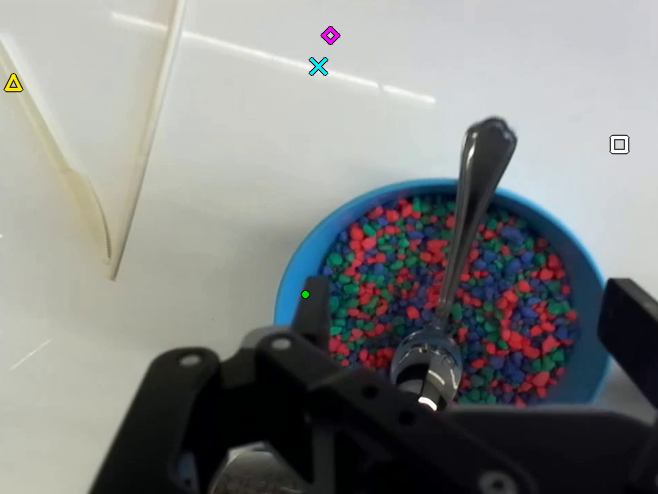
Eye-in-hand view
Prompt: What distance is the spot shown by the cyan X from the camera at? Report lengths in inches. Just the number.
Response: 11.3

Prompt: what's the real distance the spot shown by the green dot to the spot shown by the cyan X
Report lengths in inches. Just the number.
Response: 7.3

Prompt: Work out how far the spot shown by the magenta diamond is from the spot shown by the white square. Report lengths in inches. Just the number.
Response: 6.7

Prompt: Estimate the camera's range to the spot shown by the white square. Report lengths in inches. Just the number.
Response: 10.5

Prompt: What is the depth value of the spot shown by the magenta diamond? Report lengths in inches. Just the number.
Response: 11.0

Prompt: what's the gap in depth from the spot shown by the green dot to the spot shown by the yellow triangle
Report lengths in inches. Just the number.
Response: 7.4

